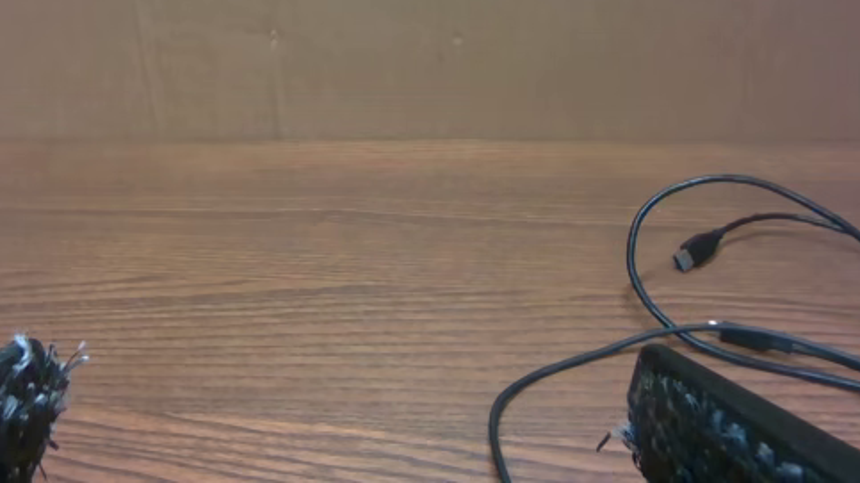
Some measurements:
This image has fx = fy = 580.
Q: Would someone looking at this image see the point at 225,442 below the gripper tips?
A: Yes.
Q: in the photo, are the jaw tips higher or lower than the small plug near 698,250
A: In the photo, the jaw tips appear lower than the small plug near 698,250.
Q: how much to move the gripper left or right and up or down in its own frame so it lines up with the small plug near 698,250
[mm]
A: Move 248 mm right and 159 mm down.
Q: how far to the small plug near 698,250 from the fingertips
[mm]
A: 405 mm away.
